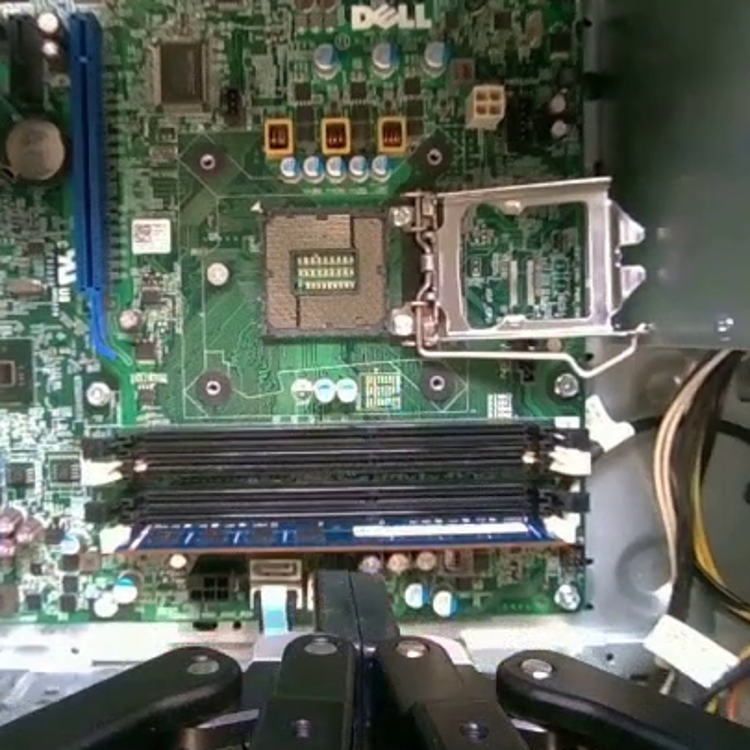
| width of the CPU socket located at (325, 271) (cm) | 4 |
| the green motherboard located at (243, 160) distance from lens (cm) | 24 |
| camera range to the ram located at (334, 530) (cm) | 23 |
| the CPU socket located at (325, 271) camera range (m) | 0.24 |
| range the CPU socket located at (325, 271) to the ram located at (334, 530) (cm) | 8 |
